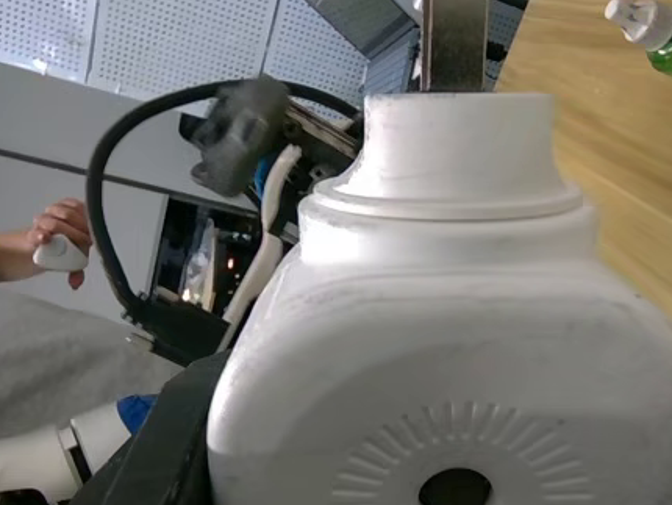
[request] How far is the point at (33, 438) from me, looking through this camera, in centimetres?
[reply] 35.5 cm
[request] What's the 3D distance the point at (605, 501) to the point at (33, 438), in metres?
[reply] 0.364 m
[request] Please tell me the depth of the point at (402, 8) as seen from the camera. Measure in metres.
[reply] 1.185 m
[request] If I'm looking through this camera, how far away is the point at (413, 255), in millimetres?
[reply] 64 mm
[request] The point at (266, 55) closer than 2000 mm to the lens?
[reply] yes
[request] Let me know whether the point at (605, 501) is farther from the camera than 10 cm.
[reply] no
